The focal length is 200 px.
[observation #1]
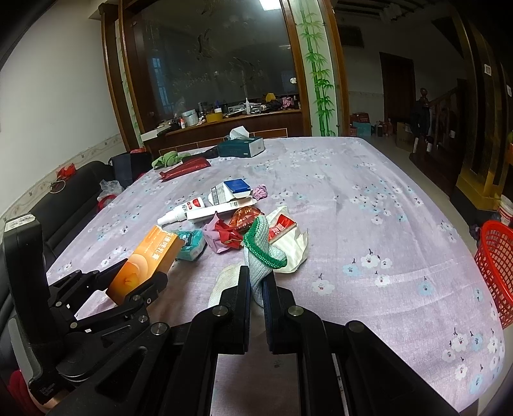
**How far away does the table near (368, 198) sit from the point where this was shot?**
31.7 cm.

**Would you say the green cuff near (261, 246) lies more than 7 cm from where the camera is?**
Yes.

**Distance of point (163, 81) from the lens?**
113.8 cm.

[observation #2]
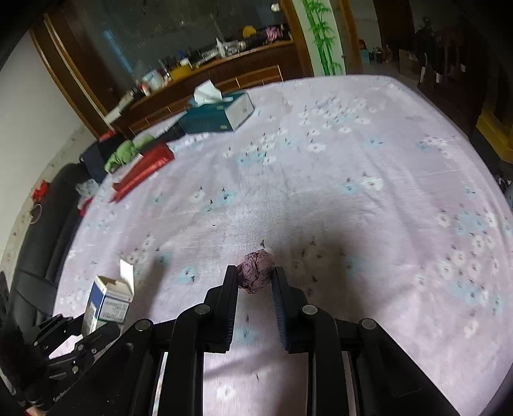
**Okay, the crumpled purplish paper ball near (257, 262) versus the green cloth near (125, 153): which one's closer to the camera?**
The crumpled purplish paper ball.

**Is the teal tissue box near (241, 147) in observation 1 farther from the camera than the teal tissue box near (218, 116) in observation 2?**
Yes.

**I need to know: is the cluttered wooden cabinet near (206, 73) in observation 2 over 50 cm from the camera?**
Yes.

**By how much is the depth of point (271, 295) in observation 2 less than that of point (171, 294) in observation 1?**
6.0 cm.

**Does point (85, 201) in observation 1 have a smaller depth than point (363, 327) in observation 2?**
No.

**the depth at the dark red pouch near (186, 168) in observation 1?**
59.4 cm.

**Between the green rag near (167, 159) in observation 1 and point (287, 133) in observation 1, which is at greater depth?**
Point (287, 133) in observation 1.

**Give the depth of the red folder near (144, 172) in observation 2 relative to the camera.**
35.2 cm.

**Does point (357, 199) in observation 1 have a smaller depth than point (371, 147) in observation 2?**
No.

